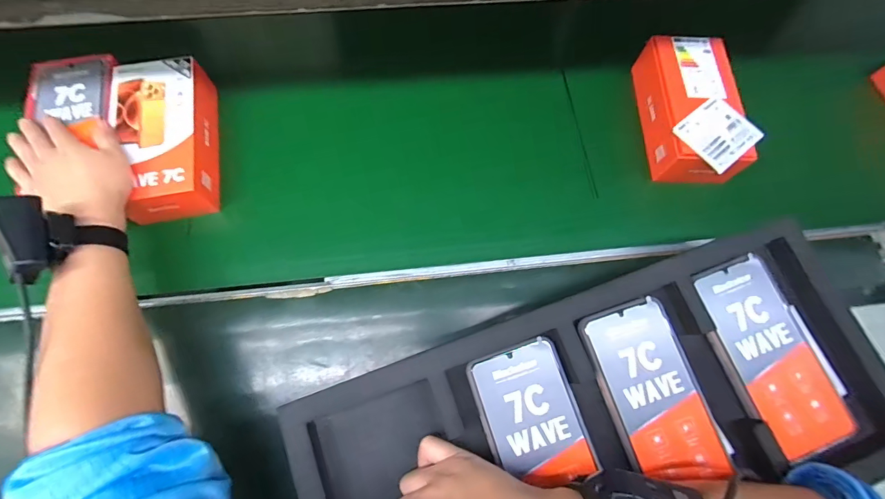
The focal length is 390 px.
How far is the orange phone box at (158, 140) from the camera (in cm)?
45.9
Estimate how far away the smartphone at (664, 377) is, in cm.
32.7
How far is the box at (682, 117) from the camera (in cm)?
49.6
